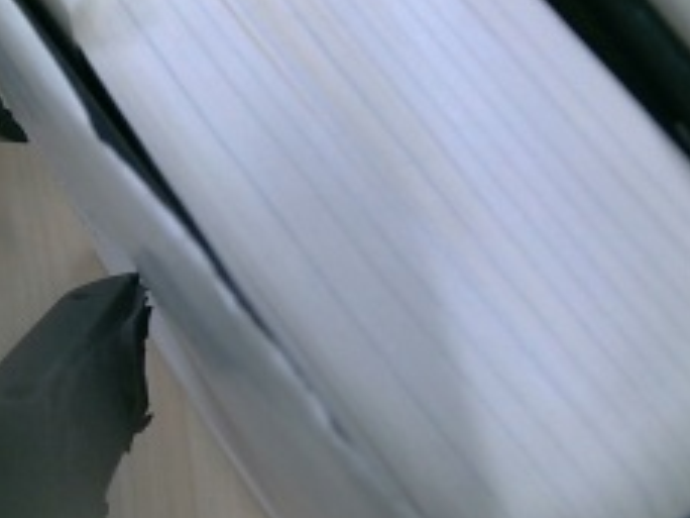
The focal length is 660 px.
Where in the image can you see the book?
(443, 265)

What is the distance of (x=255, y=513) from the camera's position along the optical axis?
230 millimetres

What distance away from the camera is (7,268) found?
25.8 cm

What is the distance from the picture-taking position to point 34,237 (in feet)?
0.868

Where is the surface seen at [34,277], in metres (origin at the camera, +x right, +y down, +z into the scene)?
(-0.126, 0.007, 0.257)

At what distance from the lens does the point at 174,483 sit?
0.232 metres

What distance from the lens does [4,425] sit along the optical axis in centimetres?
6.5

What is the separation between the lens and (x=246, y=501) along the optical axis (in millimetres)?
231

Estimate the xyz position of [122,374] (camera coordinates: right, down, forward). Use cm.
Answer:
(-2.9, 1.5, 8.4)

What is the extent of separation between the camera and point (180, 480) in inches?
9.17

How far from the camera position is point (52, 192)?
10.80 inches
